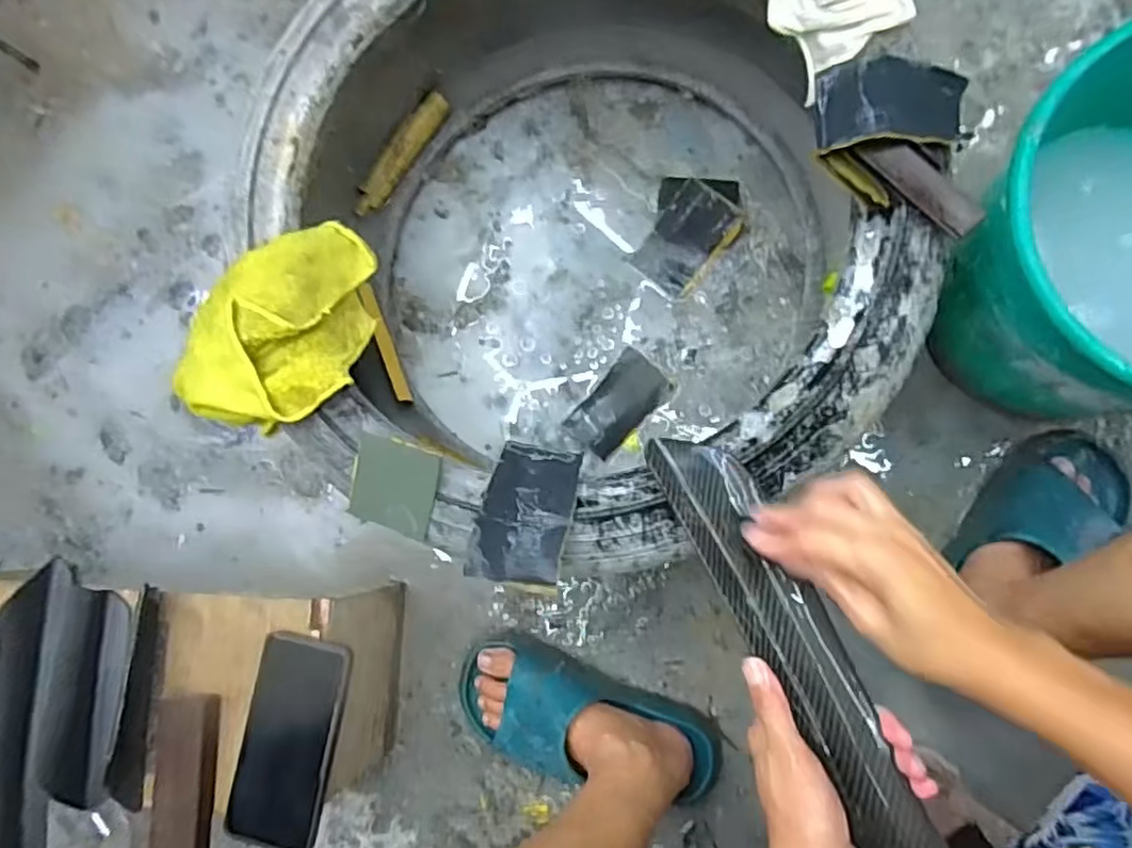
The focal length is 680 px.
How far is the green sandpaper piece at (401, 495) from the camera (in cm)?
53.3
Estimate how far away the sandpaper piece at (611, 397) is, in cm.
74.2
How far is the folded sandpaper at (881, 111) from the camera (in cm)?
50.2
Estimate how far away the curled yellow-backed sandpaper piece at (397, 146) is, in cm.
77.3
